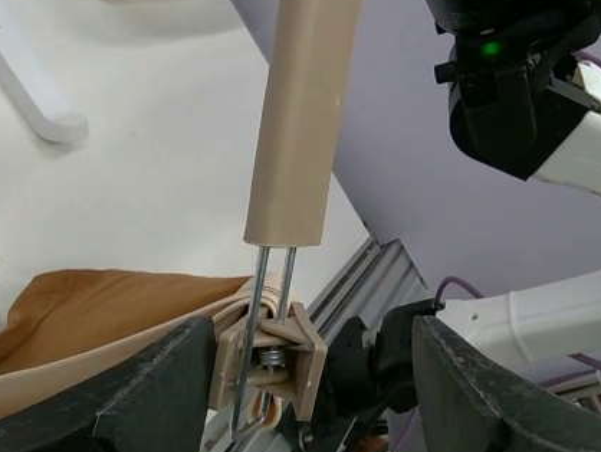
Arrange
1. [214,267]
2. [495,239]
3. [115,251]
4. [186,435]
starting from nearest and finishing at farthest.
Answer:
[186,435], [115,251], [214,267], [495,239]

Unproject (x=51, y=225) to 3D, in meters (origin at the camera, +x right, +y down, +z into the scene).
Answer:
(-0.184, 0.000, 0.428)

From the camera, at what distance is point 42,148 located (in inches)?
17.71

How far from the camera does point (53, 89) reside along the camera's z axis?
456 millimetres

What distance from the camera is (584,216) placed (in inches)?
28.16

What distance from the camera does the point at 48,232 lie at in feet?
1.39

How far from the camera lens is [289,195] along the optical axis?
14.8cm

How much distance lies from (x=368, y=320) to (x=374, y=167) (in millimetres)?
230

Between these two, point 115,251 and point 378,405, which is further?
point 378,405

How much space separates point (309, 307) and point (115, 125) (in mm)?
273

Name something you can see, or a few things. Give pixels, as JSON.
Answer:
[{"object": "underwear", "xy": [101, 305]}]

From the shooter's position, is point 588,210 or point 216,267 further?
point 588,210

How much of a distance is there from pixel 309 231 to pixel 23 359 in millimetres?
264

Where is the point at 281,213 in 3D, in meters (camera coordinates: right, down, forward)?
(-0.005, -0.003, 0.148)

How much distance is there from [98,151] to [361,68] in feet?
1.31

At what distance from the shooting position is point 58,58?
498 mm

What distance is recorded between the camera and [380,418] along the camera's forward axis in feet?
2.09

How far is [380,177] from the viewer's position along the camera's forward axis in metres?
0.81
